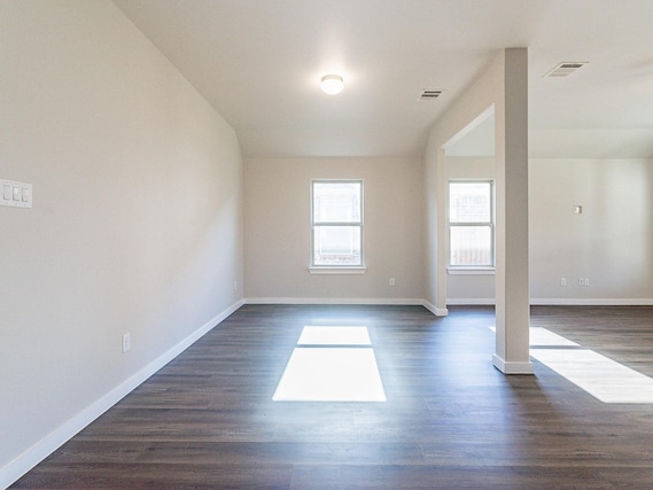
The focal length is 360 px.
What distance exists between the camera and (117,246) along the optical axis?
2.44 m

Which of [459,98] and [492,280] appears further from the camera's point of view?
[492,280]

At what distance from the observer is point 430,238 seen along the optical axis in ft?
18.0

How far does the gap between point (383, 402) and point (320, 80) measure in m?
2.97

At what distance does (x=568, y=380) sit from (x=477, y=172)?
4.02 metres

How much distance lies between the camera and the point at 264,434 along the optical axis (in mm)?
2033

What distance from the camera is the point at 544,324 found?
183 inches

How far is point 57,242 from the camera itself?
191 centimetres

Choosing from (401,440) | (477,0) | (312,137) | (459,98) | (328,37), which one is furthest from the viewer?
(312,137)

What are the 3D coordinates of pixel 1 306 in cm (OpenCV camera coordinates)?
(-139, 27, 159)

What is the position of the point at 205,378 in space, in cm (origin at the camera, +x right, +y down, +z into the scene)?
(-94, 104, 288)

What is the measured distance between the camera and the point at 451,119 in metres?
4.40

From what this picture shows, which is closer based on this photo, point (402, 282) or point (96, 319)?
point (96, 319)

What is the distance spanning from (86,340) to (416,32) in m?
3.05

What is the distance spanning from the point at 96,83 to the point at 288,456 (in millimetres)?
2404

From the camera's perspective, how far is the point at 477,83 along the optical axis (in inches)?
140

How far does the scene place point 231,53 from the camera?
3075mm

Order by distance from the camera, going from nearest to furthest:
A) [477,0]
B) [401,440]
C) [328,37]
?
[401,440] → [477,0] → [328,37]

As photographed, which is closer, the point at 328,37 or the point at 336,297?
the point at 328,37

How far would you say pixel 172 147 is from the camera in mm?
3310

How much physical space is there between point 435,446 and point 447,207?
4.80 m

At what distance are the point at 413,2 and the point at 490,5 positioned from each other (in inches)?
20.4

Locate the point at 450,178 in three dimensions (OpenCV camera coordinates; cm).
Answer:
(209, -112, 611)
